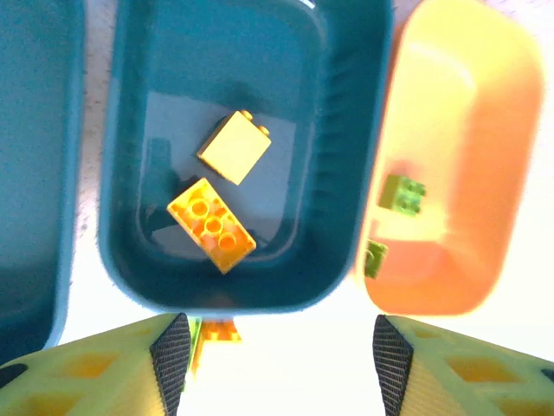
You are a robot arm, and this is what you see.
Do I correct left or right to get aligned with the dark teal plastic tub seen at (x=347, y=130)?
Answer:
right
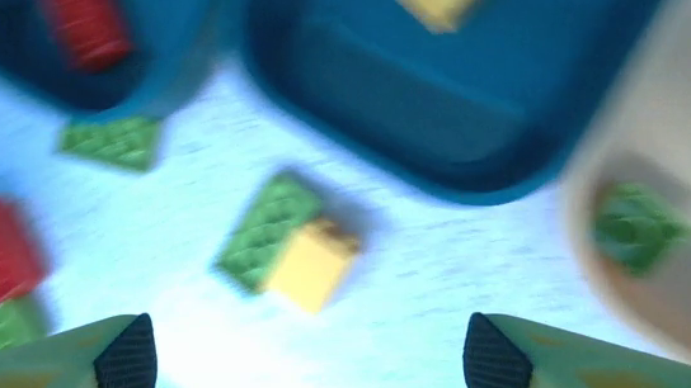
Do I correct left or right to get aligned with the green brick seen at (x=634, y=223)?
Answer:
right
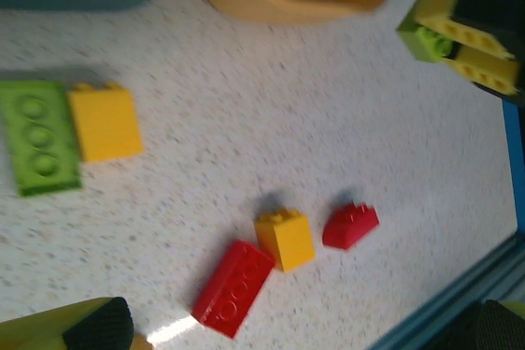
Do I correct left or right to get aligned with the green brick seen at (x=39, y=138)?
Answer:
left
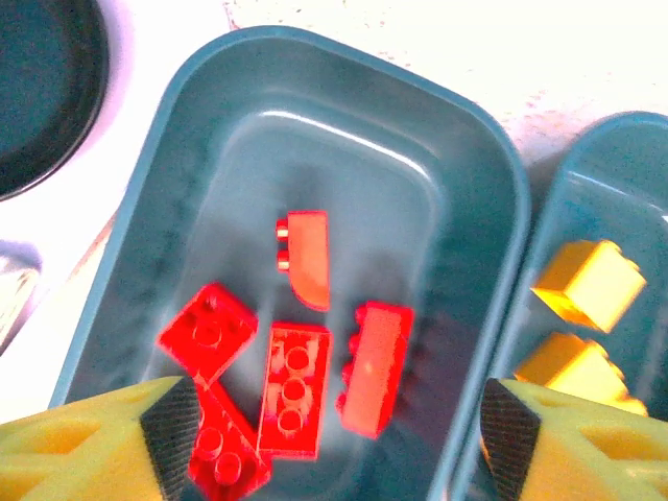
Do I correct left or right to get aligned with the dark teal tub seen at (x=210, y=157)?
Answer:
left
